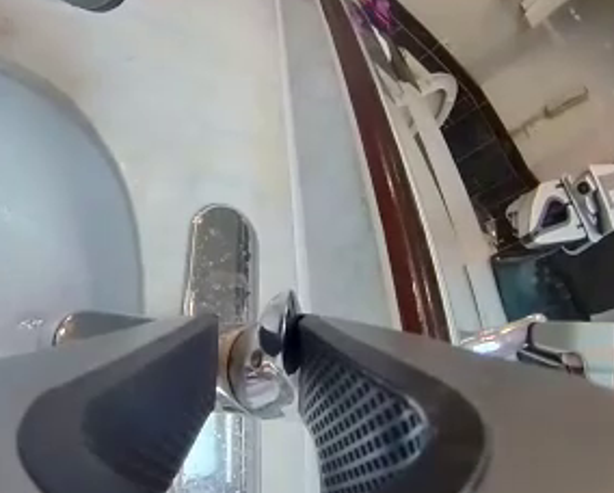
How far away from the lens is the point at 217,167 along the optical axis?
305mm

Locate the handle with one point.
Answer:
(254, 364)

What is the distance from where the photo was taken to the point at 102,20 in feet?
0.837

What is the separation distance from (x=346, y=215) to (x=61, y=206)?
239 mm

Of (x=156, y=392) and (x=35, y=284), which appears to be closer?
(x=156, y=392)

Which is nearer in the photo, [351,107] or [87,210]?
[87,210]

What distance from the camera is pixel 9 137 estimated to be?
17.6cm

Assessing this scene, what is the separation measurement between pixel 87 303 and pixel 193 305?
0.252 ft

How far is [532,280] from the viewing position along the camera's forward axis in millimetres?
652

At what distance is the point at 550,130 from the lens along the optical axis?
1.327 m

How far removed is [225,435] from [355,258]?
0.170 m

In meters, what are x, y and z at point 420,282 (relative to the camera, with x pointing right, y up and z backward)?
(0.081, -0.027, -0.240)

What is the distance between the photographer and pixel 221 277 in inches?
10.57

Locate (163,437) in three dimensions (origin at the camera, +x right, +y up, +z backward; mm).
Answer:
(-35, -52, -80)

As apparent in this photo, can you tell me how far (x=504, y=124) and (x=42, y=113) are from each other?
6.083ft

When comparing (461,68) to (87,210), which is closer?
(87,210)

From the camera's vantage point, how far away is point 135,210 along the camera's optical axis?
0.236 m

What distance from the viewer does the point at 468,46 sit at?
4.453 feet
